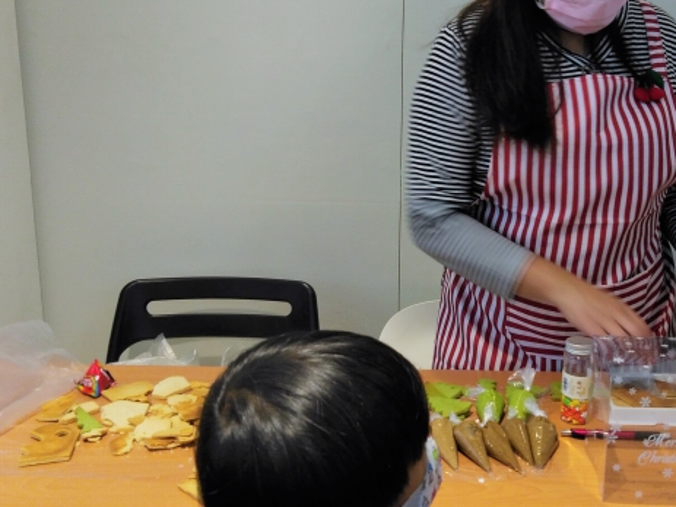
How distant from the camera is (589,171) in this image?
1.54 metres

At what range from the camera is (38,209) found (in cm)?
275

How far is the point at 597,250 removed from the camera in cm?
160

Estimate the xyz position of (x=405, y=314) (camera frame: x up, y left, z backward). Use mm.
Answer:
(-173, -192, -2215)

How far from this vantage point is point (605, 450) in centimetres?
123

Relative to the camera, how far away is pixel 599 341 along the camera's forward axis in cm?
133

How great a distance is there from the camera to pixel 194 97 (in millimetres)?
2586

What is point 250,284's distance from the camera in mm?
2427

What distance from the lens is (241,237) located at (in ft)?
8.85

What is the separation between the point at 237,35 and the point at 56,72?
1.94 feet

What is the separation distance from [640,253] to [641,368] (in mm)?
454

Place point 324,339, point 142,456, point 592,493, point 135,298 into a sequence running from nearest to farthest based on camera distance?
point 324,339, point 592,493, point 142,456, point 135,298

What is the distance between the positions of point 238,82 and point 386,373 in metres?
1.88

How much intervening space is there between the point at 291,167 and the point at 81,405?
1234 mm

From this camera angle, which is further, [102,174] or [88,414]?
[102,174]

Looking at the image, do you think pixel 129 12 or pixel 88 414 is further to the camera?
pixel 129 12

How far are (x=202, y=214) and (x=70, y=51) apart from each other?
25.3 inches

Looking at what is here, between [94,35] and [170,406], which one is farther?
[94,35]

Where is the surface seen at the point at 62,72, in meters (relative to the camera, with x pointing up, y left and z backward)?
(0.58, 0.86, -2.61)

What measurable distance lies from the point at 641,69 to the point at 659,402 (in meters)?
0.73

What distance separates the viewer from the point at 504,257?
1.51 metres

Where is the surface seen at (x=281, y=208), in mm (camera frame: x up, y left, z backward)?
(151, 184, -2651)

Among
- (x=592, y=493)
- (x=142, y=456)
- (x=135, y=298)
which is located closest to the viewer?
(x=592, y=493)
